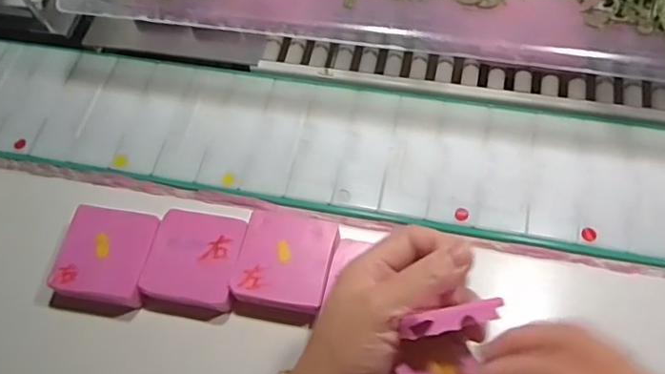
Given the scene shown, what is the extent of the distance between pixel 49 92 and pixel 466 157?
1.219ft

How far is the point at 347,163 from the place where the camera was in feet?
1.49

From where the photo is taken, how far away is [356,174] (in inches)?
17.62

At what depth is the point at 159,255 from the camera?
416 millimetres

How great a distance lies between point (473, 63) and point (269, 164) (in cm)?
20.6

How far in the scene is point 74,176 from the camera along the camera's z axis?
482 millimetres

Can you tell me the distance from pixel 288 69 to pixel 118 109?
153mm

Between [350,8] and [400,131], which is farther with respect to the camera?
[400,131]

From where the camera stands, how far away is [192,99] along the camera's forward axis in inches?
19.67

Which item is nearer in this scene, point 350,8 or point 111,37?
point 350,8

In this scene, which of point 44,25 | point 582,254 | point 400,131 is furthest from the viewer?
point 44,25

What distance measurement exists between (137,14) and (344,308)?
28.8cm

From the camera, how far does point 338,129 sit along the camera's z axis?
469mm

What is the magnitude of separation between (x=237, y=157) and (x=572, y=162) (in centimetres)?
27.1

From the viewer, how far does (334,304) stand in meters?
0.29

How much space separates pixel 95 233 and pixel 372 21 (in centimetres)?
25.9

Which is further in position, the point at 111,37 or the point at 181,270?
the point at 111,37

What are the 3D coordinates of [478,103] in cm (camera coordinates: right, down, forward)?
(12.5, -7.1, 47.2)

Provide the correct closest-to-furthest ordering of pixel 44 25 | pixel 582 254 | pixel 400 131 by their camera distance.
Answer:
pixel 582 254, pixel 400 131, pixel 44 25

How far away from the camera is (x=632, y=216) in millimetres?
412

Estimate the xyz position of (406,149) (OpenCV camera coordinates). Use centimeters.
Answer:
(6.1, -3.0, 45.6)

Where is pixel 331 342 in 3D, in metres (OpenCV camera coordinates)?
(0.000, 0.081, 0.286)

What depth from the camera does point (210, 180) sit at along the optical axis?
1.510ft
